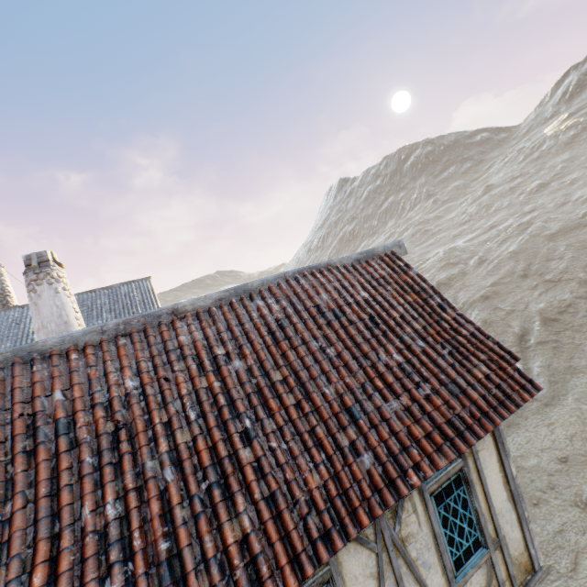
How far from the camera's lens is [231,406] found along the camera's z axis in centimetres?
402

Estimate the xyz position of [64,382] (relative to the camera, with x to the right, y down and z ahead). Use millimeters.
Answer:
(-3068, 1199, 3936)

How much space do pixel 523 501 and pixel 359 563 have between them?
354 centimetres

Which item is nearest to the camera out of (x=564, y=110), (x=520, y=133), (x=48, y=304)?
(x=48, y=304)

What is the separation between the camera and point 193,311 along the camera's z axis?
5023mm

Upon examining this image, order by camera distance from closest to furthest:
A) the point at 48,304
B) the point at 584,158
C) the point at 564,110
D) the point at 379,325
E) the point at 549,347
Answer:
the point at 379,325 → the point at 48,304 → the point at 549,347 → the point at 584,158 → the point at 564,110

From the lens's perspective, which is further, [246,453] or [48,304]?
[48,304]

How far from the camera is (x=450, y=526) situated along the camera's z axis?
4.25 meters

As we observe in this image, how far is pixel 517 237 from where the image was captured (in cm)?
3562

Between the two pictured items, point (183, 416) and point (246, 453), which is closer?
point (246, 453)

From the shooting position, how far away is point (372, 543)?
3.67 metres

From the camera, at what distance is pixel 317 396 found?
4.25 meters

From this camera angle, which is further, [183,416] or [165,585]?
[183,416]

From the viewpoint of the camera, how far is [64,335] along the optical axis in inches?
168

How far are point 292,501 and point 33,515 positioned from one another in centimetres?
268

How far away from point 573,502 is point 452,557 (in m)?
16.2

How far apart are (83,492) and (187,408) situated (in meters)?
1.28

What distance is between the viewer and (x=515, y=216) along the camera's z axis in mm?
41969

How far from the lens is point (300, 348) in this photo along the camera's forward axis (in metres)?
4.75

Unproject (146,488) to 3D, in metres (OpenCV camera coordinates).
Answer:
(-1.63, 2.16, 3.25)

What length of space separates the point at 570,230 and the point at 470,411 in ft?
127

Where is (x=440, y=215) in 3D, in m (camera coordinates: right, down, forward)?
(32.73, -17.43, 65.25)

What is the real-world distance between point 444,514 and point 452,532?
0.31 metres
